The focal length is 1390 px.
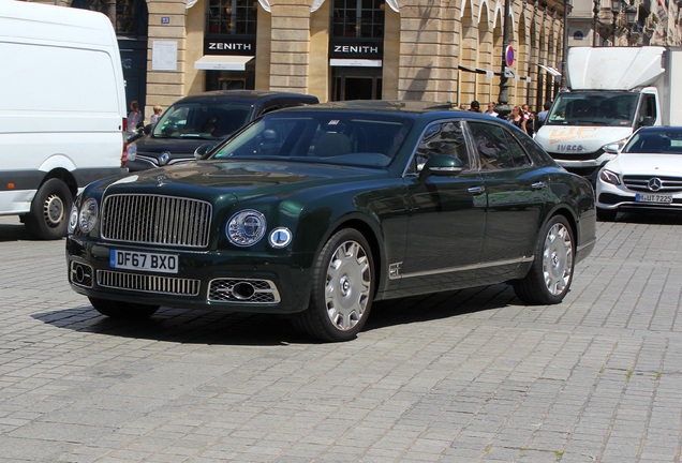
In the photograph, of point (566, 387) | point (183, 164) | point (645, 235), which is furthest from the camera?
point (645, 235)

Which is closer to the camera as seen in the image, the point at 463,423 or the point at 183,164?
the point at 463,423

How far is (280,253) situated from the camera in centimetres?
823

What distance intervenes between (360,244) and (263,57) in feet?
119

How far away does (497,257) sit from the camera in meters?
10.2

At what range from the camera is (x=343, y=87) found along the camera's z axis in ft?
148

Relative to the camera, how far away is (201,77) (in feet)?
149

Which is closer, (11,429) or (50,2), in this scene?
(11,429)

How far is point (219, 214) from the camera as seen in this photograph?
827 centimetres

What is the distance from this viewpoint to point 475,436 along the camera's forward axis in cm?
620

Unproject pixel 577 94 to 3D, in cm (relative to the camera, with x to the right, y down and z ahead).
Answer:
(476, -275, 2803)

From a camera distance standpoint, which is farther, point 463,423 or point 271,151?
point 271,151

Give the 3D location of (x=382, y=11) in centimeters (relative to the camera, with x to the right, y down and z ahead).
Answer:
(130, -692, 4369)

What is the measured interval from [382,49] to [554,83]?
82.7 ft

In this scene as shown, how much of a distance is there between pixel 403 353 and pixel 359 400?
1485mm

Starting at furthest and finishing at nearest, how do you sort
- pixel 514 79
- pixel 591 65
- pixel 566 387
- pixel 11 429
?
1. pixel 514 79
2. pixel 591 65
3. pixel 566 387
4. pixel 11 429

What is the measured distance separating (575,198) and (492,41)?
4069 cm

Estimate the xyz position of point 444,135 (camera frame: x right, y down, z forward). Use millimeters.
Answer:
(739, -685, 9938)

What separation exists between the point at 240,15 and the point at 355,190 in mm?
37075

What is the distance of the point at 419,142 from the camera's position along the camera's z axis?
9.61 meters

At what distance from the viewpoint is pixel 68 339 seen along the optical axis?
8.56 meters

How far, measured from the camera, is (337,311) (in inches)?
339

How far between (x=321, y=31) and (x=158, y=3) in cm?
535
